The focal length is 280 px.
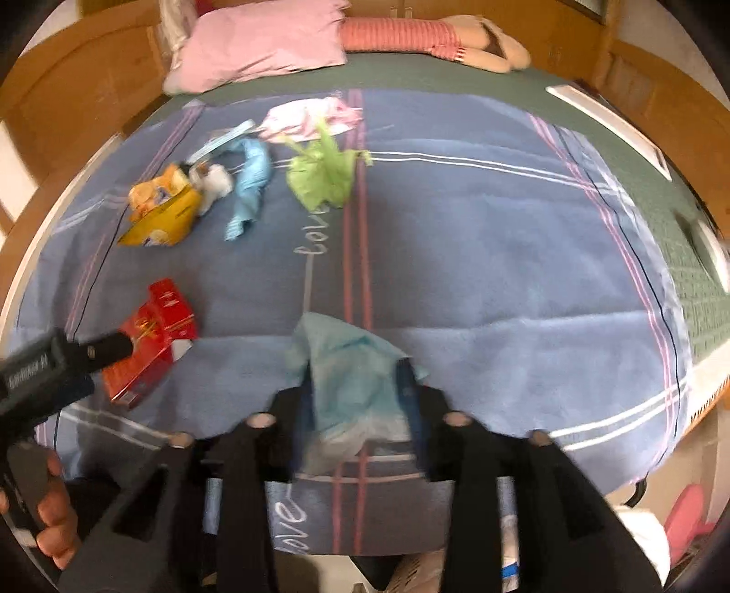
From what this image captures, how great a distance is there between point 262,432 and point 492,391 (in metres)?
0.155

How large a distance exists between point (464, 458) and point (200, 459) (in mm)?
72

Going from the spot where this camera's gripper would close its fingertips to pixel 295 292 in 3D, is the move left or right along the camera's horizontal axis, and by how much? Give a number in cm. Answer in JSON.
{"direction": "left", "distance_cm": 5.2}

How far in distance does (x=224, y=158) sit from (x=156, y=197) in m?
0.149

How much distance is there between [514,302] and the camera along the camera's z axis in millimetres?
203

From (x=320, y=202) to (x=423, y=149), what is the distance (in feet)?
0.523

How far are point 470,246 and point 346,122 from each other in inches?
9.48

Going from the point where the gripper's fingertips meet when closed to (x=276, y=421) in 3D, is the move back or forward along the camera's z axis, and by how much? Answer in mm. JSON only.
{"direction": "back", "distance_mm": 53}

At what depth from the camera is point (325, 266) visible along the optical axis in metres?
0.225

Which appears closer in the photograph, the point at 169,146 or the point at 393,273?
the point at 393,273

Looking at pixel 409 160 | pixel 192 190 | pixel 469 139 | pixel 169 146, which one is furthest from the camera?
pixel 169 146

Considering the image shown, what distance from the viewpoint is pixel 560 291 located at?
20.7cm

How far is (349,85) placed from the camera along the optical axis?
1.536 ft

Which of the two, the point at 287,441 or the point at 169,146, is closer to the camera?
the point at 287,441

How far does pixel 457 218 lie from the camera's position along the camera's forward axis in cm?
25.0

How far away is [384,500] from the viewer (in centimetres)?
13.7

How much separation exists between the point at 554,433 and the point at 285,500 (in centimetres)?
18.9

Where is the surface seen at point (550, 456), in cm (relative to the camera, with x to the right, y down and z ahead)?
(5.1, 4.3, 5.3)

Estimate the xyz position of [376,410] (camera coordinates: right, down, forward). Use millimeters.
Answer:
(8, 59, 136)

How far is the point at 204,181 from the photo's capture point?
249 millimetres

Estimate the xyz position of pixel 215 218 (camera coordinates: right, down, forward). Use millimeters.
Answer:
(-154, -83, 260)

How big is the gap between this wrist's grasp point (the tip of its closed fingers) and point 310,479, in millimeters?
82

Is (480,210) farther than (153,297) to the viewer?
Yes

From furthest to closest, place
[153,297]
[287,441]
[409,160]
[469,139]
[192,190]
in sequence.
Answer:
[469,139] → [409,160] → [192,190] → [153,297] → [287,441]

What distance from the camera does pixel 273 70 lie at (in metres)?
0.539

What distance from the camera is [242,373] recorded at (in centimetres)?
17.8

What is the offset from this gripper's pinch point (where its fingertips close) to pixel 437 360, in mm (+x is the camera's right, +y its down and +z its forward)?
(50, 6, 52)
